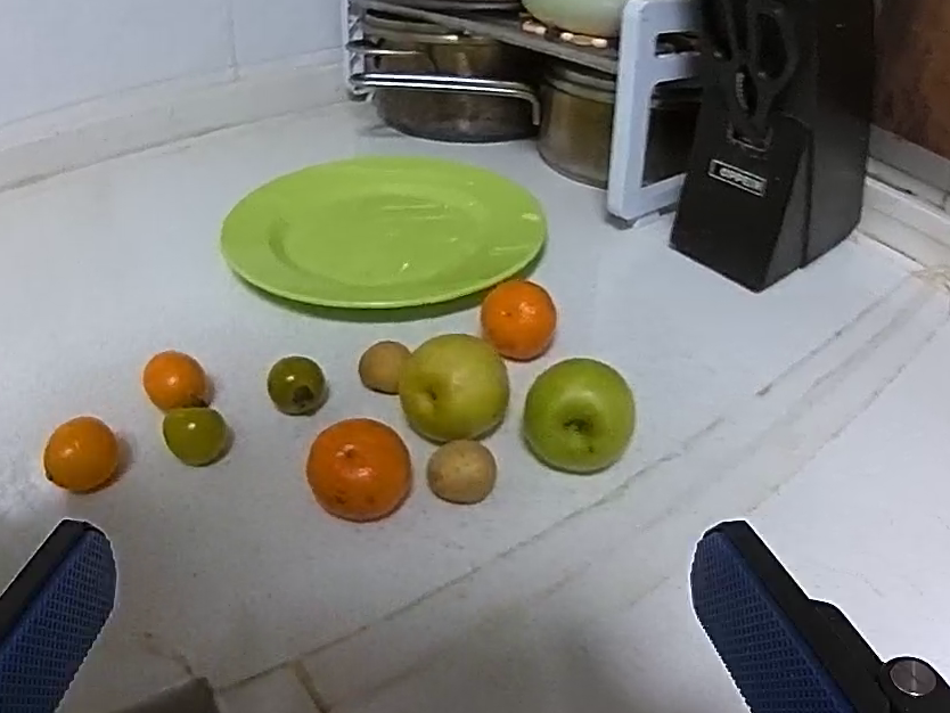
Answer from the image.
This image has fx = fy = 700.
Q1. In top-left-origin pixel coordinates, would checking whether the y of the larger orange at pixel (359,469) is below the y of the knife block at pixel (764,207) numerically return true?
A1. No.

Q2. If the larger orange at pixel (359,469) and the knife block at pixel (764,207) traded places, would the knife block at pixel (764,207) then be on the right or left of the larger orange at pixel (359,469) in the photo?
A2. Left.

Q3. The knife block at pixel (764,207) sits toward which compass direction, east or west, if this photo was taken with the camera level and looking north?
A3. East.

Q4. Rotating the picture 90 degrees counterclockwise, which would sit farther right, the larger orange at pixel (359,469) or the knife block at pixel (764,207)?
A4. The larger orange.

Q5. Suppose one were moved onto the camera's line of sight to the other, both keeping their distances. Which of the larger orange at pixel (359,469) or the knife block at pixel (764,207) would be blocked?
A5. The knife block.

